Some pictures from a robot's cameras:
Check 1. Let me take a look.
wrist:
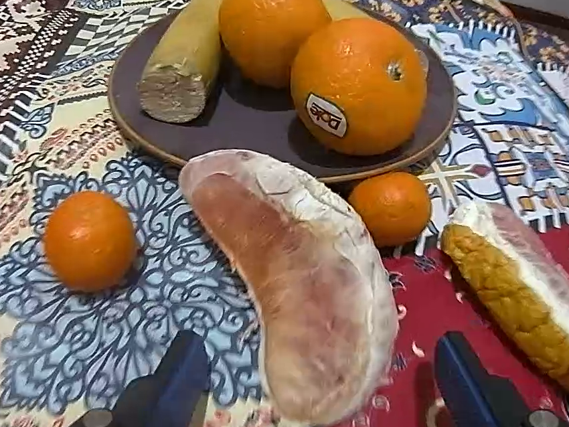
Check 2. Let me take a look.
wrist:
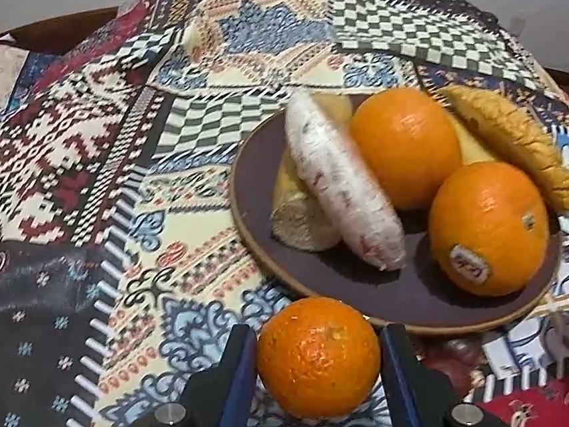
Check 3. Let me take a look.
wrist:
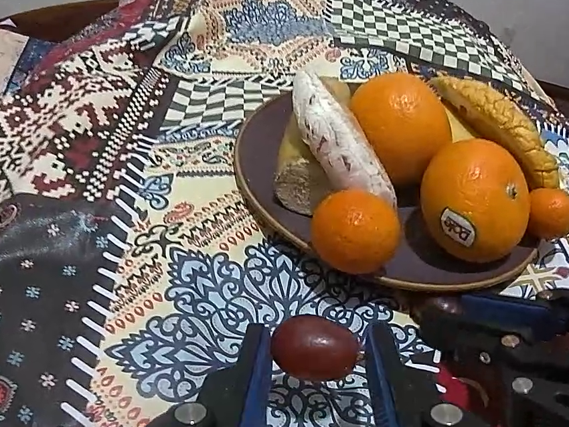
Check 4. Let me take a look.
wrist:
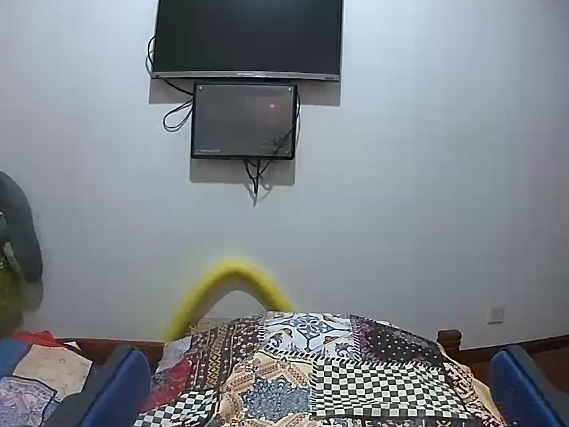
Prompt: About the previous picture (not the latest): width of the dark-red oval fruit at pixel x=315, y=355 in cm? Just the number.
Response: 2.6

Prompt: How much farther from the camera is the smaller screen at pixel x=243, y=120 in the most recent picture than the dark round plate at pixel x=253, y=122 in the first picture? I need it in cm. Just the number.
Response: 126.9

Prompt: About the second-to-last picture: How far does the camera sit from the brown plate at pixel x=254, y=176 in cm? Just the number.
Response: 21.9

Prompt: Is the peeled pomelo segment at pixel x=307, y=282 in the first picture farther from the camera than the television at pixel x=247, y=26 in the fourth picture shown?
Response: Nope.

